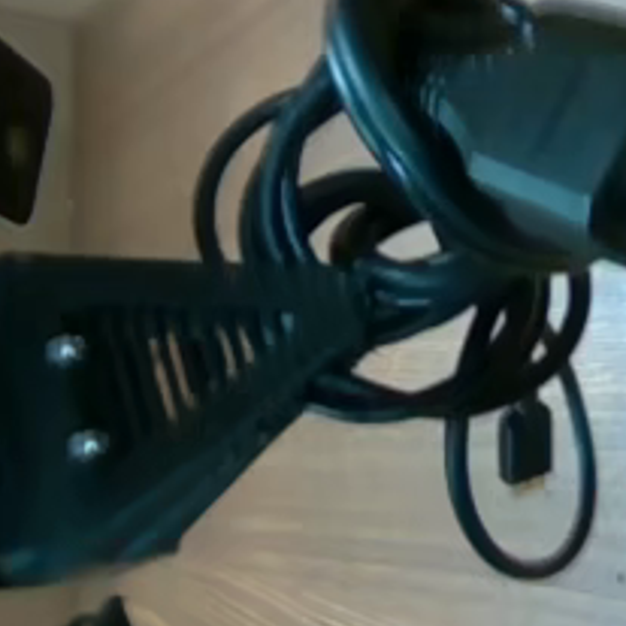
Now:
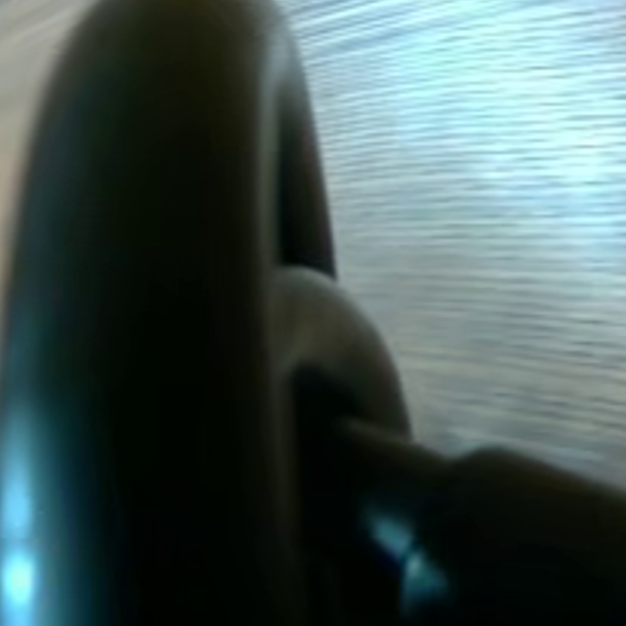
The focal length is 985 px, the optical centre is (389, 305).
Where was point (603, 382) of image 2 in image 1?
out of view
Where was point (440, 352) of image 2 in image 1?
out of view
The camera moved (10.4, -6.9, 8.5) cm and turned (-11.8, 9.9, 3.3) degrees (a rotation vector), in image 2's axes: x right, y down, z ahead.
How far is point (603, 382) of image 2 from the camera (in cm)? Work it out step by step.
Same point in image 1: out of view, so can't triangulate
Estimated depth ≈ 23.5 cm
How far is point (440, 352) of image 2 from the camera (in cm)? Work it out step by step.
Same point in image 1: out of view, so can't triangulate
Estimated depth ≈ 26.8 cm
